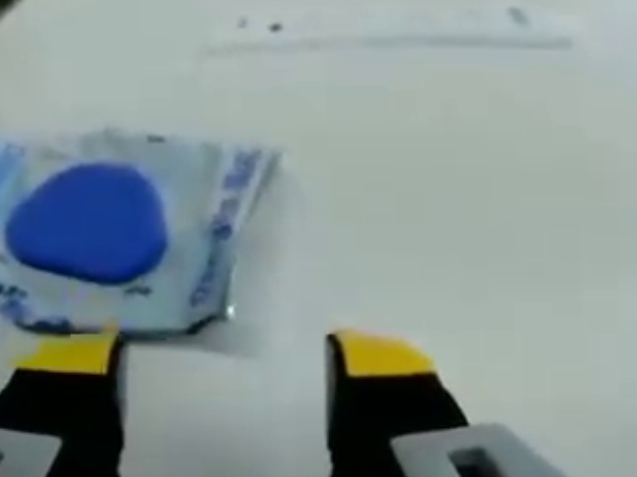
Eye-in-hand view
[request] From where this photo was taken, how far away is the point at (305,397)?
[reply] 6.5 inches.
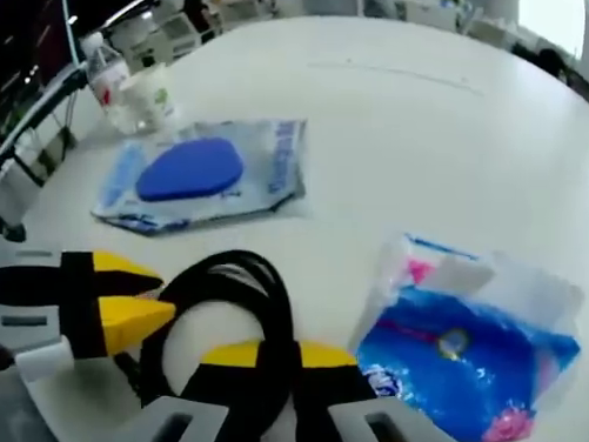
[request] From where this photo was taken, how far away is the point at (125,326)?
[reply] 3.6 inches.
